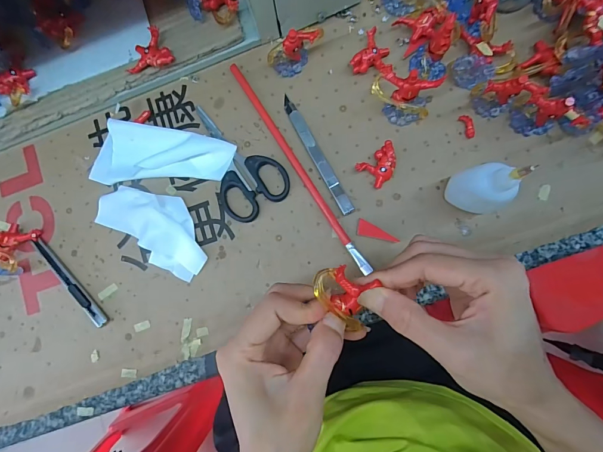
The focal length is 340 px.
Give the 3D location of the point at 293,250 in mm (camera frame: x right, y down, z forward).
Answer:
(-8, 23, 328)

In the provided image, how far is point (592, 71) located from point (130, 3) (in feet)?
1.506

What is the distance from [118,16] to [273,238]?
30.0 cm

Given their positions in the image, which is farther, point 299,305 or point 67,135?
point 67,135

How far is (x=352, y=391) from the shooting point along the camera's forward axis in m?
0.408

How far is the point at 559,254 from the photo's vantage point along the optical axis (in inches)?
12.81

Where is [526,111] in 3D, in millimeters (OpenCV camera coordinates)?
(203, -104, 324)

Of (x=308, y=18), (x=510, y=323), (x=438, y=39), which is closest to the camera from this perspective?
(x=510, y=323)

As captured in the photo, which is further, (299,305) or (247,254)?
(247,254)

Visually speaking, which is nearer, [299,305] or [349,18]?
[299,305]

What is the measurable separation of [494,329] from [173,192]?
29.1cm

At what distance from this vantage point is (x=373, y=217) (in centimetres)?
32.7

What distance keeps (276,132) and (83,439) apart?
1.205 meters

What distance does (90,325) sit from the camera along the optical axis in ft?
1.079

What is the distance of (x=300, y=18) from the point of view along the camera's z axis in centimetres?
33.7

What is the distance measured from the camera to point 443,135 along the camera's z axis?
332mm

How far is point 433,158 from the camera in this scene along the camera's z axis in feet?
1.085

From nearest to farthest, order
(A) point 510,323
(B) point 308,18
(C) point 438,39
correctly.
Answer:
(A) point 510,323 → (C) point 438,39 → (B) point 308,18

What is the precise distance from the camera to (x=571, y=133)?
325 millimetres

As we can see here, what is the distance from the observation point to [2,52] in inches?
13.07

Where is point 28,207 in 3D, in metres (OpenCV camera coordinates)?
(-0.290, -0.020, 0.350)

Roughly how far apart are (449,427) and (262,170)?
31.3cm

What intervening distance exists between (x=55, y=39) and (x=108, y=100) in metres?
0.080
